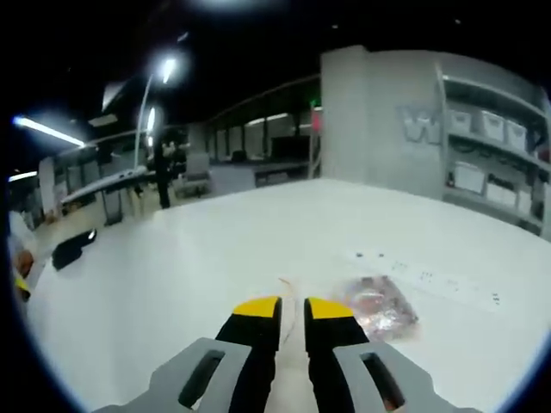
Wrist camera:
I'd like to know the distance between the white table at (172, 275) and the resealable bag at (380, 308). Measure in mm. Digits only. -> 245
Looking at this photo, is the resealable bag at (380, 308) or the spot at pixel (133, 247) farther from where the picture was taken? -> spot at pixel (133, 247)
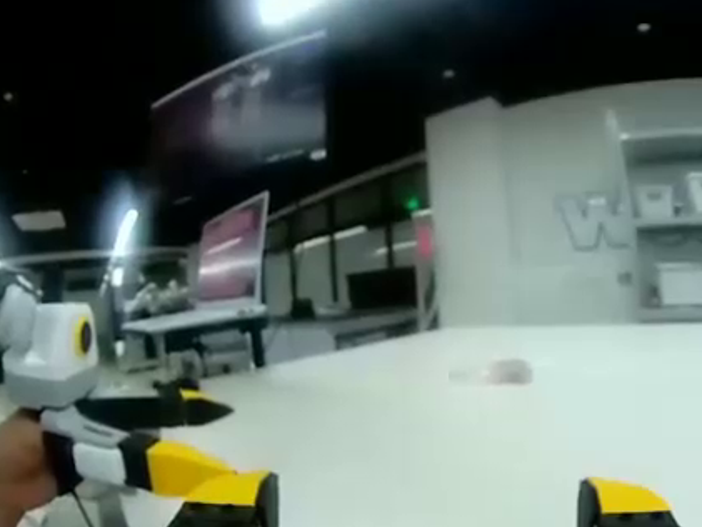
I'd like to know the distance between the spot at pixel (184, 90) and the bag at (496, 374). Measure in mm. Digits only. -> 1029
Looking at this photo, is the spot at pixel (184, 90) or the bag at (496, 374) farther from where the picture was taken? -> spot at pixel (184, 90)
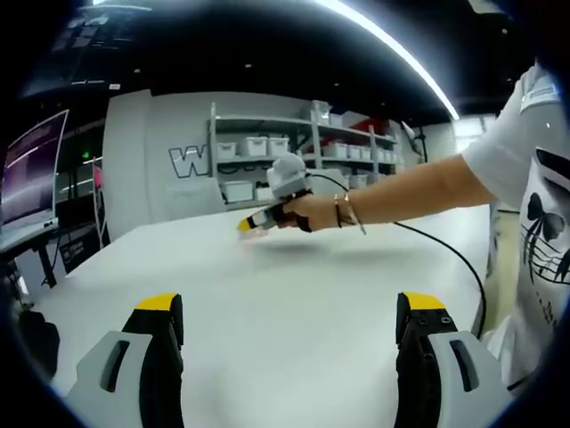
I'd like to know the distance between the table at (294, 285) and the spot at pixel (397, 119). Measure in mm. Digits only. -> 5884
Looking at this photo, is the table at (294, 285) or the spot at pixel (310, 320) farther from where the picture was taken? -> table at (294, 285)
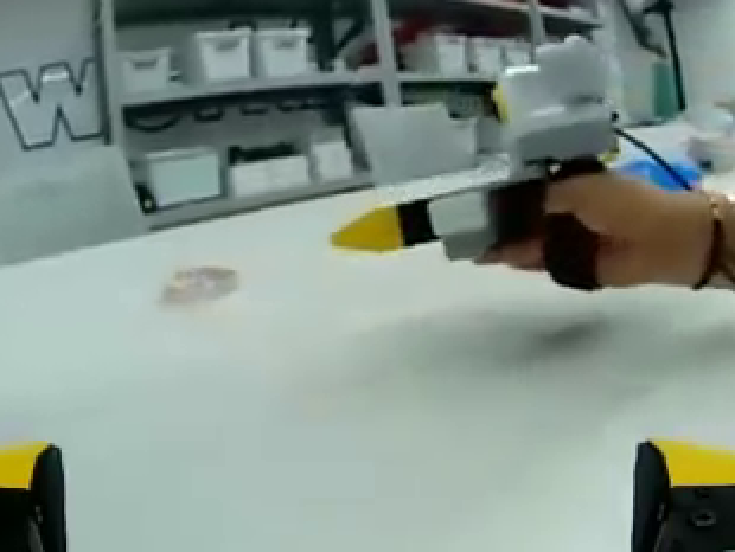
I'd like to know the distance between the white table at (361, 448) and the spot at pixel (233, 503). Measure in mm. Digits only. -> 64
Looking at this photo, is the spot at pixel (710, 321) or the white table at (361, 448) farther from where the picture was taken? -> spot at pixel (710, 321)
